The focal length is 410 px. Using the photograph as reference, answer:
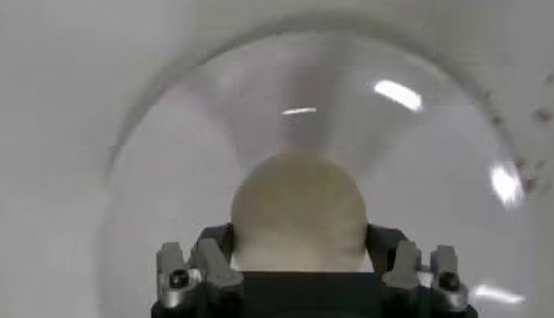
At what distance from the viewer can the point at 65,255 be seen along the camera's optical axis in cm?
32.0

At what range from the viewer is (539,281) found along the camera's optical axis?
35.7 cm

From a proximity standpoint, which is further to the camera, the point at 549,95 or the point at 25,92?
the point at 549,95

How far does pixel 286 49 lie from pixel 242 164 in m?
0.094

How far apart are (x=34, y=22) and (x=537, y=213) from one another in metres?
0.433

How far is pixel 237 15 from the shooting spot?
307 mm

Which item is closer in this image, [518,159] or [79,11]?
[79,11]

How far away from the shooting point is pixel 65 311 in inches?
12.83

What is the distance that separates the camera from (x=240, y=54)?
0.941 feet

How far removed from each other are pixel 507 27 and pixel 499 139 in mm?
92

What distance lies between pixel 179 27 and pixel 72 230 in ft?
0.579

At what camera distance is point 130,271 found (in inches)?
12.56

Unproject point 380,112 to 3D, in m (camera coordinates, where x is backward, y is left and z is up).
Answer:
(-0.311, -0.079, 0.036)

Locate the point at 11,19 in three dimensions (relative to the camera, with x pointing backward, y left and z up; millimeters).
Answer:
(-295, 196, 103)

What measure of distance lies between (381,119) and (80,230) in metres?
0.248

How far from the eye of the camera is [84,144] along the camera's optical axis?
0.311 metres

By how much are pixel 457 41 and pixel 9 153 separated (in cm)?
36.0

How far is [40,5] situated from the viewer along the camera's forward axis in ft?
0.969

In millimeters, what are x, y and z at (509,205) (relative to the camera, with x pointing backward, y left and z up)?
(-344, -197, -39)

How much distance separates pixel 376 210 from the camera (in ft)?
1.089

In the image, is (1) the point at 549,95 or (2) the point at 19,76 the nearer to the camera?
(2) the point at 19,76
